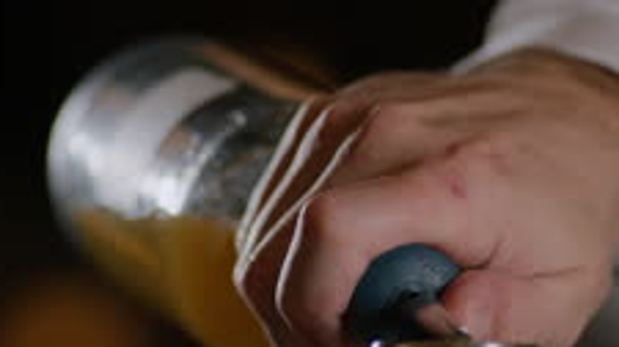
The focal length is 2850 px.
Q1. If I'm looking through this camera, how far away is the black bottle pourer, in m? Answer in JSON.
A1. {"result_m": 0.697}

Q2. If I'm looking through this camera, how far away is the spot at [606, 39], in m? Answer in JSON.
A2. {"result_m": 0.958}

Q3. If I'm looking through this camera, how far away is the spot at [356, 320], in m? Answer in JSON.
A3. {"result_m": 0.708}

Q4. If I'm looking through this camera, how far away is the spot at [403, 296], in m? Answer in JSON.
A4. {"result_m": 0.698}

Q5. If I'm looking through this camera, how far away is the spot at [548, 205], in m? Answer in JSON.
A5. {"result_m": 0.762}

